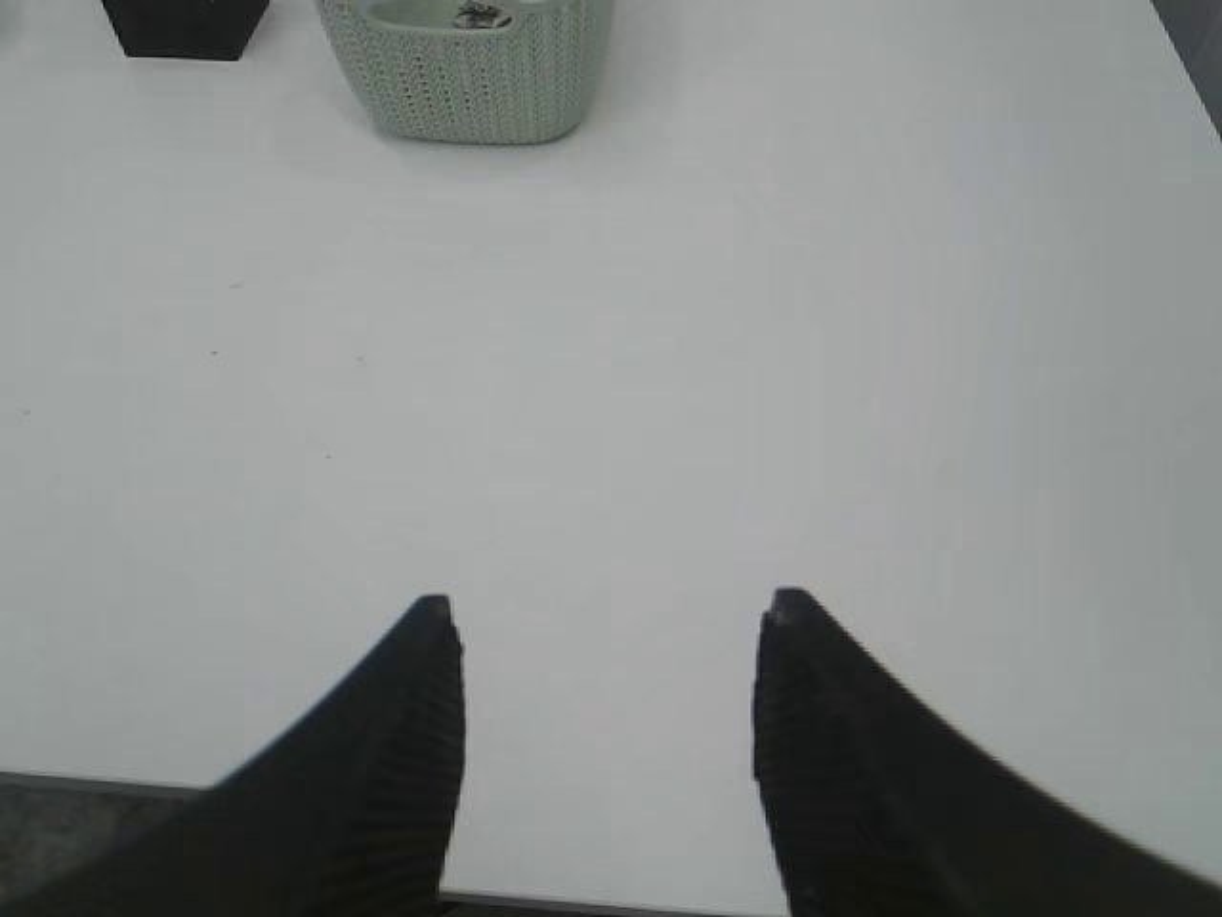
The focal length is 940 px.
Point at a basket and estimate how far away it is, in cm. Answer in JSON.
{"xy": [468, 86], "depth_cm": 48.5}
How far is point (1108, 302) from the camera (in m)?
0.45
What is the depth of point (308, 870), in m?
0.07
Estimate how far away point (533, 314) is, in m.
0.45
